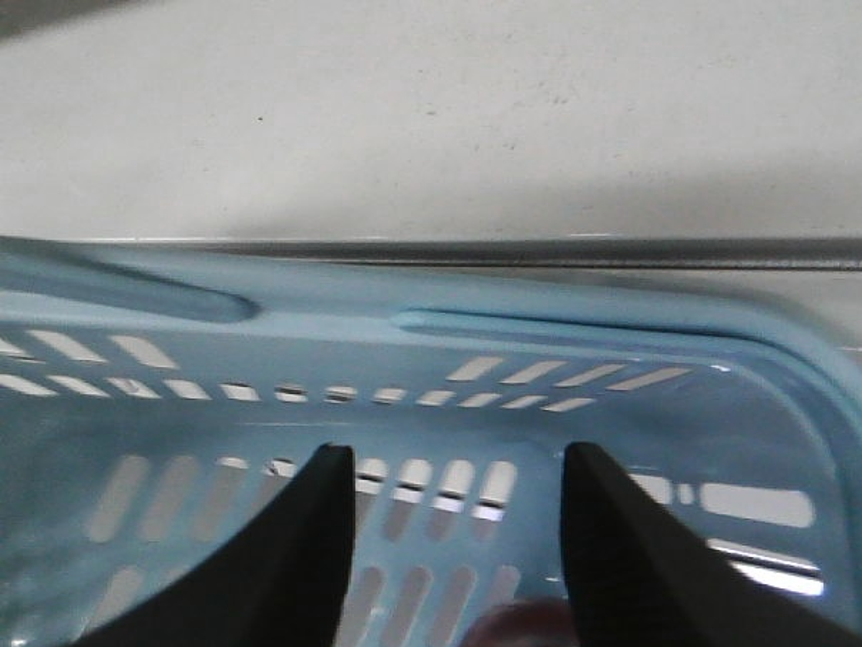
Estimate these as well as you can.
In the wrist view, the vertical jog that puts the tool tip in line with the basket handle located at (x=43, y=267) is 32 mm up.
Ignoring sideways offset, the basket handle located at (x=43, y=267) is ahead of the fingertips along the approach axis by 31 mm.
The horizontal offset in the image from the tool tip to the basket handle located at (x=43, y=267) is 79 mm to the left.
